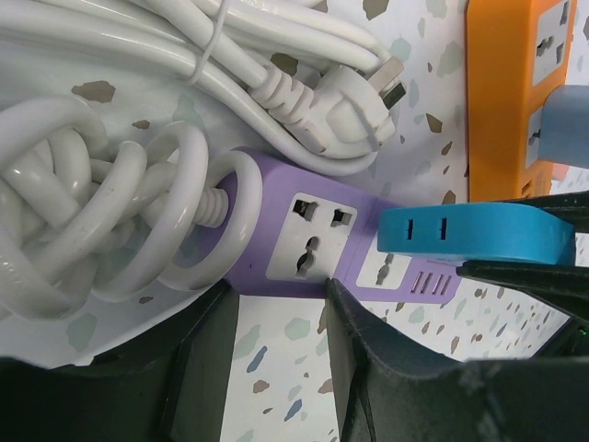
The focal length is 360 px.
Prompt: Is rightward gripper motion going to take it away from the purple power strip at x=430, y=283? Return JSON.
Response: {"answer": false}

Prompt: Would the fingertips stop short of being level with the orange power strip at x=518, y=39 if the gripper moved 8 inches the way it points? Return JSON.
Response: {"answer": false}

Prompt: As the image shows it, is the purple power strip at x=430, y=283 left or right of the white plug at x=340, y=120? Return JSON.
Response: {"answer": "right"}

